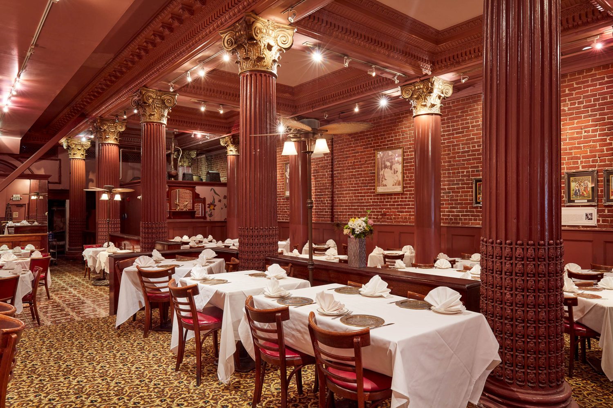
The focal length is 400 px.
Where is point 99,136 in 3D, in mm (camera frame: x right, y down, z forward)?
(-5529, -1792, 10555)

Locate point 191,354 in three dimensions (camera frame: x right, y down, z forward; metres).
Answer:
(-1.25, 1.65, 4.33)

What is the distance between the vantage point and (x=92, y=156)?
53.2ft

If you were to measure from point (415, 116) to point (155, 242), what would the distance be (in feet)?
18.4

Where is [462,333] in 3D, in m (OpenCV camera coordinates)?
(1.01, 0.84, 2.56)

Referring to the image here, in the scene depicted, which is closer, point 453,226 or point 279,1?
point 279,1

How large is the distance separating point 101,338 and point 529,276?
15.7 ft

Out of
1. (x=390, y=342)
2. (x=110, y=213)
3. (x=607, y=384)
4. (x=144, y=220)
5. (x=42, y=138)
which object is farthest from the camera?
(x=42, y=138)

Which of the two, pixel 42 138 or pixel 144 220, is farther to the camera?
pixel 42 138

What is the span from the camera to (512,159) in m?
2.79

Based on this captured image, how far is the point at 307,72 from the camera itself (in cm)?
869

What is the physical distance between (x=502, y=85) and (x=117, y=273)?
5642 mm

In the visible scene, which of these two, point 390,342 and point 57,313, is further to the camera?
point 57,313

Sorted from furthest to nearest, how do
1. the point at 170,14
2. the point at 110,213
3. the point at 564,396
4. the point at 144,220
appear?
the point at 110,213 → the point at 144,220 → the point at 170,14 → the point at 564,396

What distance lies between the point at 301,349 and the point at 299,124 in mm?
2109

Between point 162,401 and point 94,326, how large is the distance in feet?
9.38

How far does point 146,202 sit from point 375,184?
5400mm

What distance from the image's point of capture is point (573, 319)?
11.9 ft

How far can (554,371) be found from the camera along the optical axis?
267cm

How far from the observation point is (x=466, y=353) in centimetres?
258

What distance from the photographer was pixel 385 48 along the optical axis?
6574mm

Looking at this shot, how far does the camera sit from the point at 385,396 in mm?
2303

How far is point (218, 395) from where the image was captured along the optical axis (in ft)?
11.0
